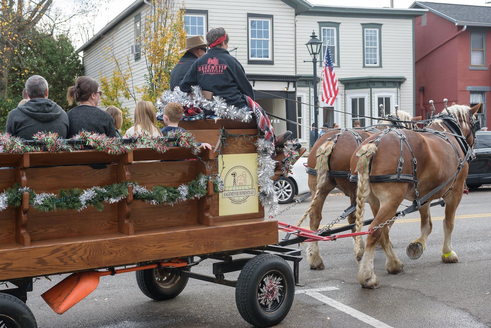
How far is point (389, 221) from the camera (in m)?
5.85
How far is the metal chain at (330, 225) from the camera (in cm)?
592.6
